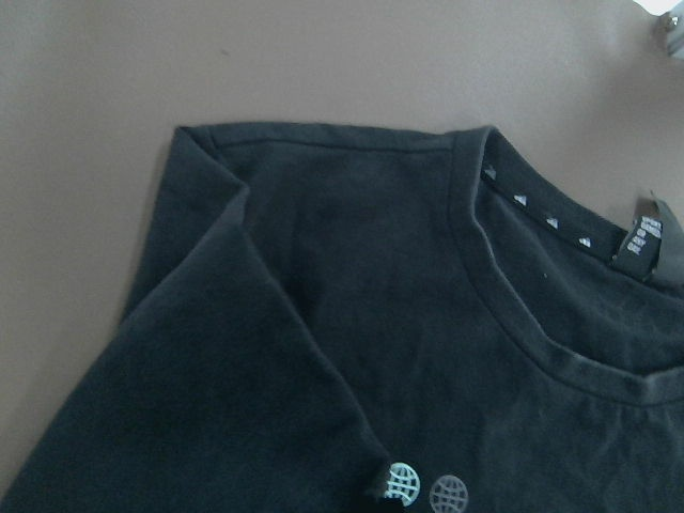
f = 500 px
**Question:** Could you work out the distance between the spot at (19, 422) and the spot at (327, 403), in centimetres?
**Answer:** 12.1cm.

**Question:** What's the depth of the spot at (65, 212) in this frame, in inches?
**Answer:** 8.4in.

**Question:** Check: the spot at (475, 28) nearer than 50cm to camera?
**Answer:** Yes.

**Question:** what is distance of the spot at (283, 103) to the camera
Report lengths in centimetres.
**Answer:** 24.8cm.

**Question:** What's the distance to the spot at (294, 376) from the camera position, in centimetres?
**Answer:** 21.2cm.

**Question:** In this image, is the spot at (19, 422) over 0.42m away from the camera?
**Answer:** No.

